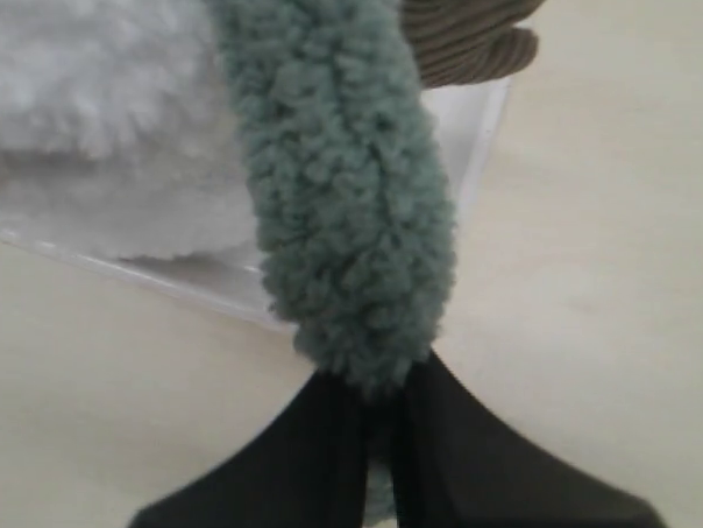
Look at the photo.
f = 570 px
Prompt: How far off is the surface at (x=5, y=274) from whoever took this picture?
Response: around 24.3 cm

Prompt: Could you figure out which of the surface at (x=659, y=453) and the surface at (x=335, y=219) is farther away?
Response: the surface at (x=659, y=453)

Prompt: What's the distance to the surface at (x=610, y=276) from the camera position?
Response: around 27.0 cm

